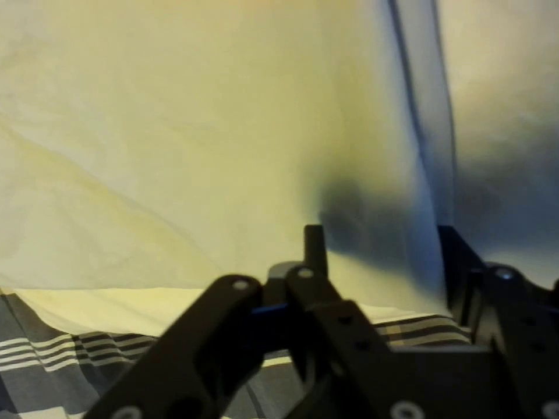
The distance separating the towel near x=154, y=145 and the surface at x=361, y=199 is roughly 0.109 m.
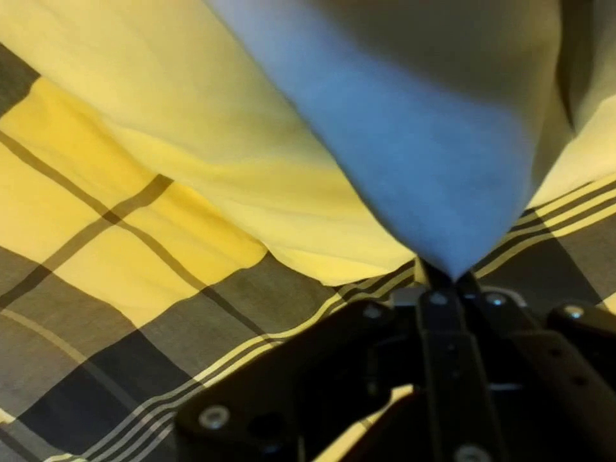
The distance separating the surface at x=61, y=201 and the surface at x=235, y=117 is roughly 0.171 m.
